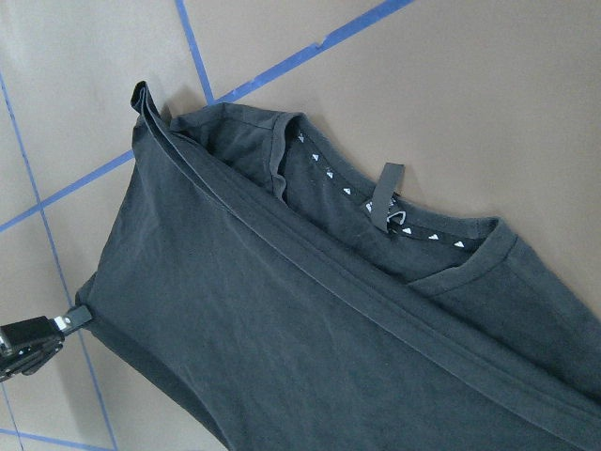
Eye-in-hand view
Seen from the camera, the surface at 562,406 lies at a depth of 28 centimeters.
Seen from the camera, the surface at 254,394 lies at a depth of 44 centimeters.
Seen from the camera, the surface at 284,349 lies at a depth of 41 centimeters.
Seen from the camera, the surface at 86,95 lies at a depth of 51 centimeters.
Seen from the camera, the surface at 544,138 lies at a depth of 27 centimeters.
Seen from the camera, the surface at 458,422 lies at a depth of 32 centimeters.
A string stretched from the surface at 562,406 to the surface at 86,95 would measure 55 centimeters.
